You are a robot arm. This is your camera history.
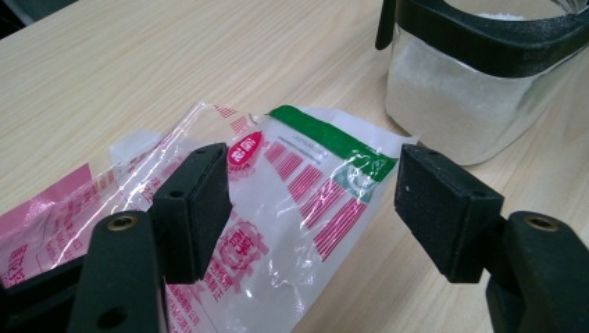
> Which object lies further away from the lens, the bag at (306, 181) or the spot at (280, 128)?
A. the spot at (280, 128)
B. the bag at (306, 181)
A. the spot at (280, 128)
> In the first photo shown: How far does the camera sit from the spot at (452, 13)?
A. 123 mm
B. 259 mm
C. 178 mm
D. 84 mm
A. 123 mm
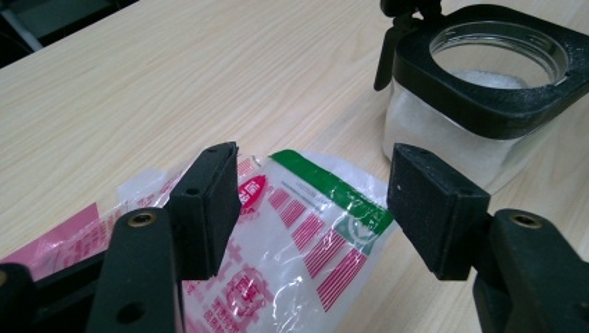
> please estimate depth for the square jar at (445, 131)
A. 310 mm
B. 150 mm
B. 150 mm
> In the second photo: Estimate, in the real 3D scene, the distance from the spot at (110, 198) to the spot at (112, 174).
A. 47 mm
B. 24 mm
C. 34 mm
B. 24 mm
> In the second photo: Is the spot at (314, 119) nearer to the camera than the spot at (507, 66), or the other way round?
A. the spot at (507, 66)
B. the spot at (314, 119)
A. the spot at (507, 66)
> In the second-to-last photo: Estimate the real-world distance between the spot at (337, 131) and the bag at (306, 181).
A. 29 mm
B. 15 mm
A. 29 mm
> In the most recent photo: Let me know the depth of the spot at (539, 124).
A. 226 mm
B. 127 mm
B. 127 mm
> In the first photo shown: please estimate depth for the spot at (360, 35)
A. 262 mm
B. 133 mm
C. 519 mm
A. 262 mm
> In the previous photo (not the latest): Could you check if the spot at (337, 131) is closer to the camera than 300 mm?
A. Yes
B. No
A. Yes
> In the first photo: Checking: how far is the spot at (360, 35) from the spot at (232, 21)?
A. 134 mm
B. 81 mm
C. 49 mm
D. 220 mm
A. 134 mm
